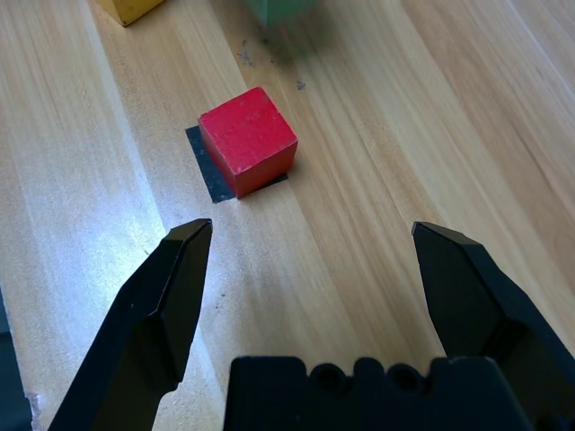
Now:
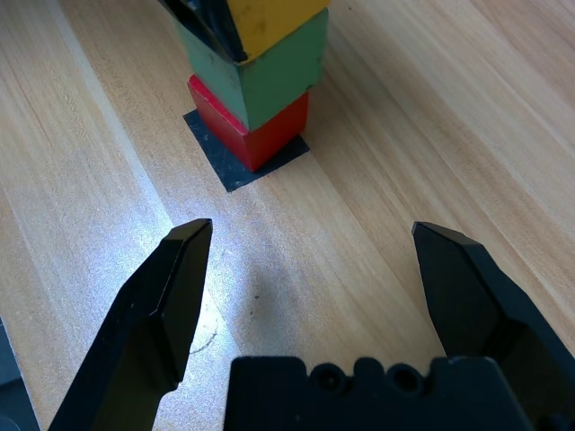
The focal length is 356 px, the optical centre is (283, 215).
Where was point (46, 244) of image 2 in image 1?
[47, 221]
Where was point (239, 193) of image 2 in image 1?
[222, 205]
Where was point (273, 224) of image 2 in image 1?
[247, 237]
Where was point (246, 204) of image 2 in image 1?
[227, 215]
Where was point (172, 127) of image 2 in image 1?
[174, 138]
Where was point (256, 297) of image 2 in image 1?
[223, 295]
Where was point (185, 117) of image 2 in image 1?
[187, 130]
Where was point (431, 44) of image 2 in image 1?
[405, 106]
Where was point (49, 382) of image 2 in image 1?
[35, 341]
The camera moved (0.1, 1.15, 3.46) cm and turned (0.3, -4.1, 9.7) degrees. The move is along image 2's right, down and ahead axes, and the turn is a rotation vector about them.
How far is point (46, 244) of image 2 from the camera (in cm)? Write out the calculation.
Same point in image 1: (47, 221)
Lens distortion: small
Without the rotation = (47, 221) rotated by (-0.3, 4.1, -9.7) degrees = (86, 258)
Disparity in x = 86 - 46 = 40 px
Pixels from centre = 86 - 283 = -197 px
Depth = (focal length * move right - pixels from centre * move ahead) / disparity = (356 * 0.1 - (-197) * 3.46) / 40 = (35.6 - (-681.62)) / 40 = 717.22 / 40 = 17.9 cm
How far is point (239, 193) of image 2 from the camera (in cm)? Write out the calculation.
Same point in image 1: (222, 205)
Lens distortion: small
Without the rotation = (222, 205) rotated by (-0.3, 4.1, -9.7) degrees = (247, 215)
Disparity in y = 215 - 193 = 22 px
Pixels from centre = 215 - 215 = 0 px
Depth = (focal length * move down - pixels from centre * move ahead) / disparity = (356 * 1.15 - 0 * 3.46) / 22 = (409.4 - 0) / 22 = 409.4 / 22 = 18.6 cm
